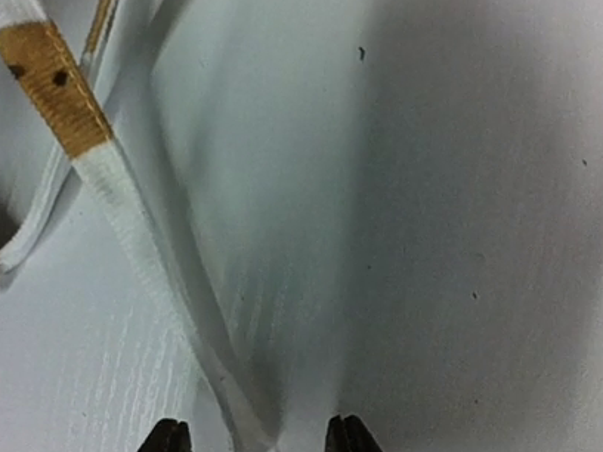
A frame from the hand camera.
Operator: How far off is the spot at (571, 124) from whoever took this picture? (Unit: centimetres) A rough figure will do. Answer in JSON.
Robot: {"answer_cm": 9}
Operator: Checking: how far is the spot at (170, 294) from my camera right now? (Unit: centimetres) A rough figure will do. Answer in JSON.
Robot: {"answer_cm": 11}
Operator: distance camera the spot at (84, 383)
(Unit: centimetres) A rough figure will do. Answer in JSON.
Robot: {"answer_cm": 11}
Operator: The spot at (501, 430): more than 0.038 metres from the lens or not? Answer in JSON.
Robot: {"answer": true}
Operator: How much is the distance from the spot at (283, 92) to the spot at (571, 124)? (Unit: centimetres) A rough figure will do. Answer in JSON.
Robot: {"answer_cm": 6}
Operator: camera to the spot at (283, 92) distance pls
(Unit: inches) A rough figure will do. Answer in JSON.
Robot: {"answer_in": 4}
